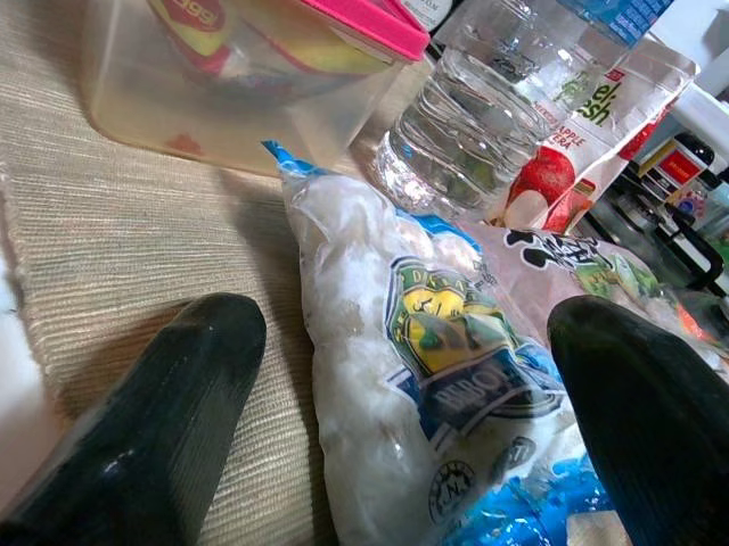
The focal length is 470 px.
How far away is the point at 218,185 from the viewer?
0.462ft

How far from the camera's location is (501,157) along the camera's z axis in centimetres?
18.6

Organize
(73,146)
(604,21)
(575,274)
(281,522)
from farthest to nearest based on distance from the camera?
(575,274) > (604,21) > (73,146) > (281,522)

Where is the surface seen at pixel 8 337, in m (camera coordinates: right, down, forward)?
(-0.068, 0.012, 0.086)

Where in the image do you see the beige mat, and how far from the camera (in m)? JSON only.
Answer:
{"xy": [125, 262], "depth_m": 0.106}

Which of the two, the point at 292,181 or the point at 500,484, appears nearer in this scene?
the point at 500,484

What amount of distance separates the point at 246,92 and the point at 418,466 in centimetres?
11.1

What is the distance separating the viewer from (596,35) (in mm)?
157

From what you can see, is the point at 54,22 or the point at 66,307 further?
the point at 54,22

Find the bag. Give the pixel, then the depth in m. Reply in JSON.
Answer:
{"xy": [422, 363], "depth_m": 0.107}

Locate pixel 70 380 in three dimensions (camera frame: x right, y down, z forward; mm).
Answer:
(-56, 20, 86)

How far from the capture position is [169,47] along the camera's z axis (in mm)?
117

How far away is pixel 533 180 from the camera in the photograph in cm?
24.0

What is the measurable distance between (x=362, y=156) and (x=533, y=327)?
11.1 centimetres

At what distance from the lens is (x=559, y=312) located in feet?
0.31

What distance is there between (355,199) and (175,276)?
0.168ft

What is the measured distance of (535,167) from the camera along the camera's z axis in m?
0.24

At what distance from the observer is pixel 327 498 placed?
0.316 feet

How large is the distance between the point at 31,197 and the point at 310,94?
3.19 inches
